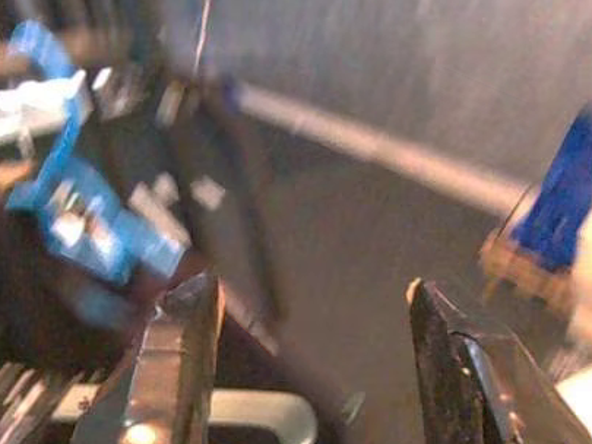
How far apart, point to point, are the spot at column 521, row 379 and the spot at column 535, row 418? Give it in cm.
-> 0.7 centimetres.
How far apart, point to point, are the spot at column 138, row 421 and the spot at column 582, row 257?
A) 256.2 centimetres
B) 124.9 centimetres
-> B
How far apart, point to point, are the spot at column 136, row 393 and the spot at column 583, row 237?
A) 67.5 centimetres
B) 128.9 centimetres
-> B
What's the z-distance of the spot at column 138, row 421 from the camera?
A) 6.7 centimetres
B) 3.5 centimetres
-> A
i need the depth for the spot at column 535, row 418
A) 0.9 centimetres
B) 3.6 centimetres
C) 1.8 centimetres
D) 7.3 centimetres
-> D
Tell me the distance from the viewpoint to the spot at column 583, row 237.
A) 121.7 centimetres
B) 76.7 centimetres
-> A
